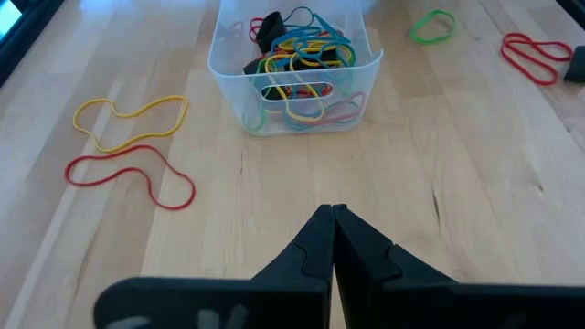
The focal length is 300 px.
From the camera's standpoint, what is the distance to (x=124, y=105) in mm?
330

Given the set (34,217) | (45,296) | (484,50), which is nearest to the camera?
(45,296)

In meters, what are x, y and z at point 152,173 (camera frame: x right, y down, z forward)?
(-0.134, 0.005, 0.278)

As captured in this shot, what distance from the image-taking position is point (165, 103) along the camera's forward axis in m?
0.327

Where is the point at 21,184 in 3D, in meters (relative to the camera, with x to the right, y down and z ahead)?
(-0.263, 0.016, 0.282)

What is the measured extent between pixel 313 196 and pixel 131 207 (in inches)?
6.33

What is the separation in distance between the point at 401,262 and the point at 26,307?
285 millimetres

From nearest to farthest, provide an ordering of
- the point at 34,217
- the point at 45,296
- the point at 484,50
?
1. the point at 45,296
2. the point at 34,217
3. the point at 484,50

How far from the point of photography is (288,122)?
28.0 cm

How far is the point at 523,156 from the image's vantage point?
10.20 inches

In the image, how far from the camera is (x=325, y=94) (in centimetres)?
25.1

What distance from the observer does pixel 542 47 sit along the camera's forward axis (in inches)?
13.13

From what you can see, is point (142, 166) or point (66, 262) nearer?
point (66, 262)

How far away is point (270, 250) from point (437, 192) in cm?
14.6

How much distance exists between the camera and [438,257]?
8.60 inches

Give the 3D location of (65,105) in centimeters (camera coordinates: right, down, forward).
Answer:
(-26.5, -7.2, 33.8)

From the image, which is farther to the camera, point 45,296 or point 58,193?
point 58,193

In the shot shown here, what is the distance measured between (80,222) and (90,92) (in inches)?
6.82

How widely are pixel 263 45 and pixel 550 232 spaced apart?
31.9cm

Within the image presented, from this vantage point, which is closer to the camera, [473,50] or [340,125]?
[340,125]

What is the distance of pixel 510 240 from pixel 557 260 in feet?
0.100

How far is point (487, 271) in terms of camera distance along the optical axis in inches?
8.27

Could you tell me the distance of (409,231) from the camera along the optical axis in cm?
23.0
